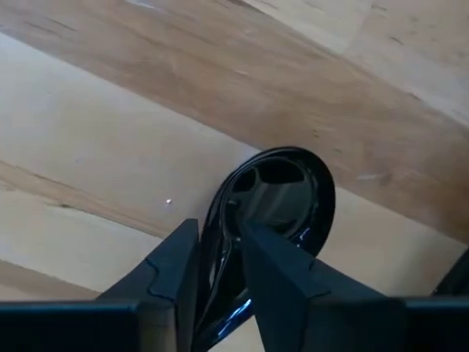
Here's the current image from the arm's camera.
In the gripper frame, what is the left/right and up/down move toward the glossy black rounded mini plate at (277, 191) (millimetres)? 23 millimeters right / 6 millimeters up.
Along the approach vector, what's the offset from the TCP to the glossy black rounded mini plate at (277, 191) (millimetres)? 21 millimeters.
